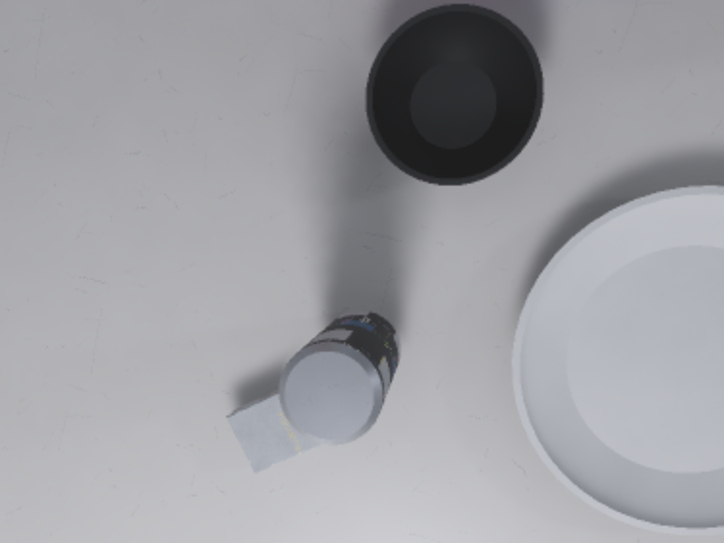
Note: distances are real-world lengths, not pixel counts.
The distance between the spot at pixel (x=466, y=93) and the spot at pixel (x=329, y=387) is 21.5 cm.
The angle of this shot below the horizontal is 82°.
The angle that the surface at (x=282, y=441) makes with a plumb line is 90°.
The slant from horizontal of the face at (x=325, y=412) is 0°.
